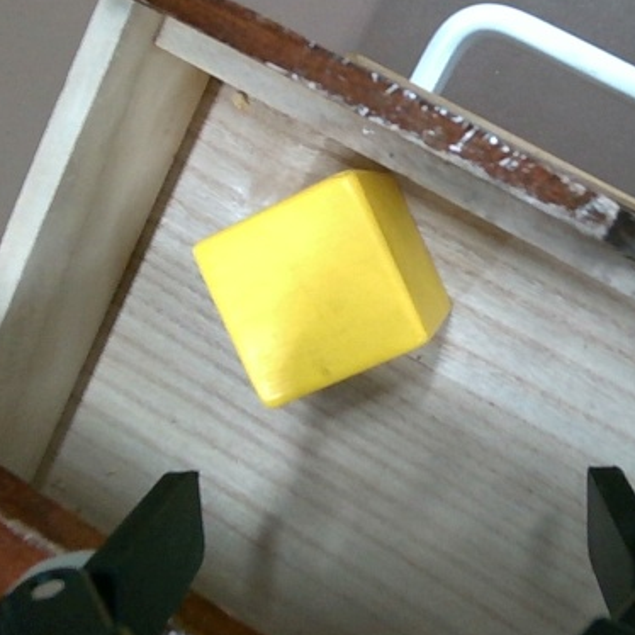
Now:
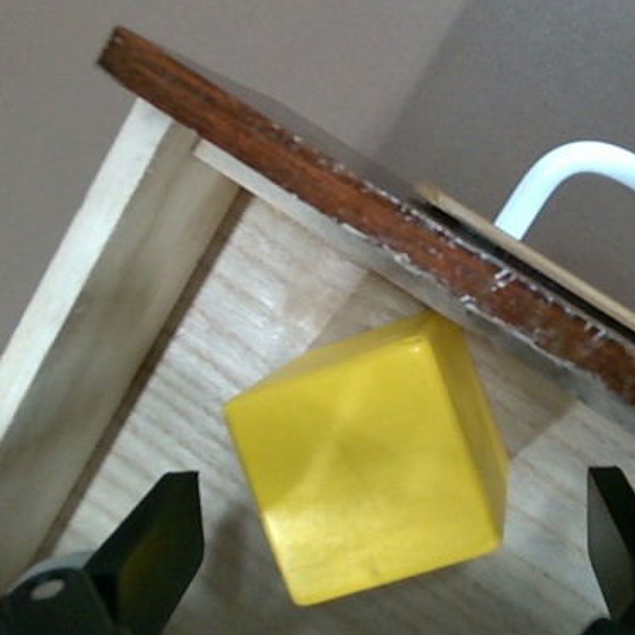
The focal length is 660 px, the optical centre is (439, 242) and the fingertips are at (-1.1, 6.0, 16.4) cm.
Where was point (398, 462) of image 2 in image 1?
[337, 277]
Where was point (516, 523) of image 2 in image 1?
[462, 361]
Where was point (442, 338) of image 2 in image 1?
[374, 183]
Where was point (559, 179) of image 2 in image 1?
[462, 36]
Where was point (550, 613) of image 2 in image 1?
[497, 437]
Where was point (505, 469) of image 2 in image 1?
[444, 305]
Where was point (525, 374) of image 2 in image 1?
[458, 227]
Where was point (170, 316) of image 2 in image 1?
[154, 208]
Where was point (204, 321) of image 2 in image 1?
[183, 209]
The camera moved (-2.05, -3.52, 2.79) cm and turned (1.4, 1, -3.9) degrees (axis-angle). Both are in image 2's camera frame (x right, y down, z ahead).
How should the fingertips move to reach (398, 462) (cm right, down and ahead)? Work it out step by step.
In image 1: (337, 277)
Lens distortion: small
Corrected for the turn = (337, 277) rotated by (-1.4, -1, 3.9) degrees = (322, 286)
Shift in y = 286 − 462 = -176 px
Pixels from centre = 286 − 242 = 44 px
Depth = (focal length × move down − pixels from centre × move ahead) / shift = (660 × (-3.52) − 44 × 2.79) / (-176) = (-2323.2 − 122.76) / (-176) = -2445.96 / (-176) = 13.9 cm
Right of the camera = (x − centre x) × depth / focal length = (398 − 439) × 13.9 / 660 = -0.9 cm
Down from the camera = (y − centre y) × depth / focal length = (462 − 242) × 13.9 / 660 = 4.6 cm
Offset = (right, down, depth) − fingertips = (-0.9, 4.6, 13.9) − (-1.1, 6.0, 16.4) = (0.2, -1.4, -2.5) cm
Between the fingers? maybe
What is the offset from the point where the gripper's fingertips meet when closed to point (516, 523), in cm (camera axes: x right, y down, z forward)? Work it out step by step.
In image 1: (462, 361)
Lens distortion: small
Corrected for the turn = (462, 361) rotated by (-1.4, -1, 3.9) degrees = (442, 379)
Shift in y = 379 − 523 = -144 px
Pixels from centre = 379 − 242 = 137 px
Depth = (focal length × move down − pixels from centre × move ahead) / shift = (660 × (-3.52) − 137 × 2.79) / (-144) = (-2323.2 − 382.23) / (-144) = -2705.43 / (-144) = 18.8 cm
Right of the camera = (x − centre x) × depth / focal length = (516 − 439) × 18.8 / 660 = 2.2 cm
Down from the camera = (y − centre y) × depth / focal length = (523 − 242) × 18.8 / 660 = 8.0 cm
Offset = (right, down, depth) − fingertips = (2.2, 8.0, 18.8) − (-1.1, 6.0, 16.4) = (3.3, 2.0, 2.4) cm
Between the fingers? no
